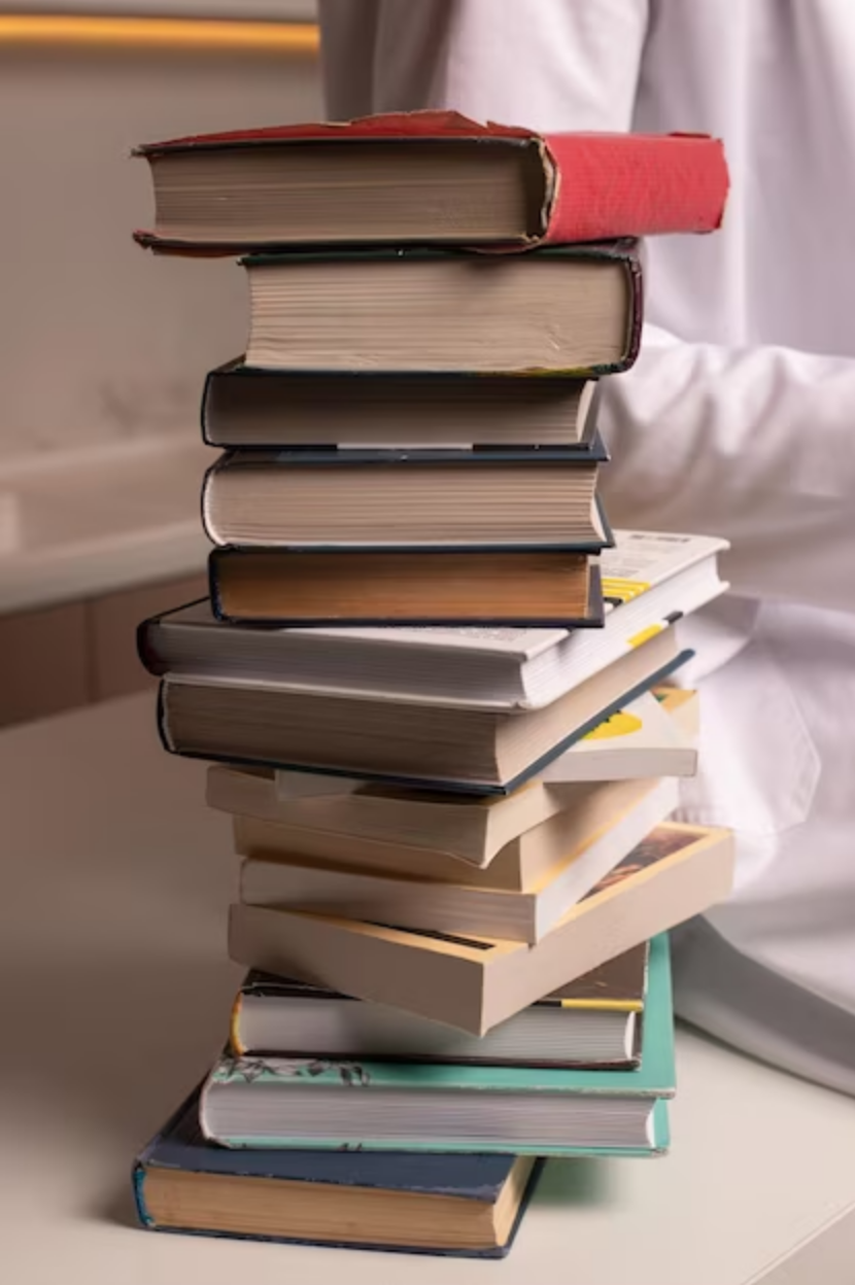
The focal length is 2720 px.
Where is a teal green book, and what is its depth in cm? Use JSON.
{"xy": [454, 1100], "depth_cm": 100.5}
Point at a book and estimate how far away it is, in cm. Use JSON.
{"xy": [429, 184], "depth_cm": 92.8}
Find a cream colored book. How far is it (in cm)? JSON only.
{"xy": [491, 962], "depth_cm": 97.8}
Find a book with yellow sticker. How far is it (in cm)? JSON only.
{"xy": [447, 649], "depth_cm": 95.8}
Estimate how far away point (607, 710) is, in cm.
103.9
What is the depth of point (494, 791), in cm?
96.5
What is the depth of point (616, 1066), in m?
1.007
